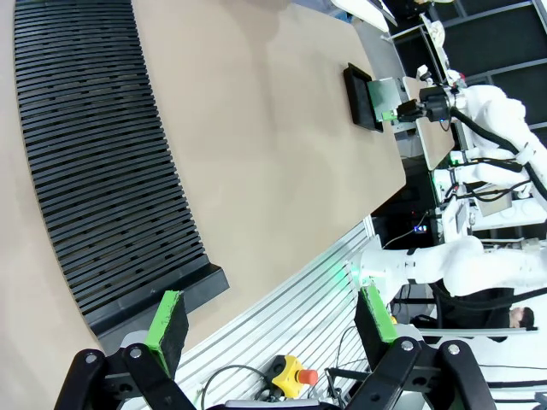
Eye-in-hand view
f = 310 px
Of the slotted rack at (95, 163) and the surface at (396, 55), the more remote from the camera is the surface at (396, 55).
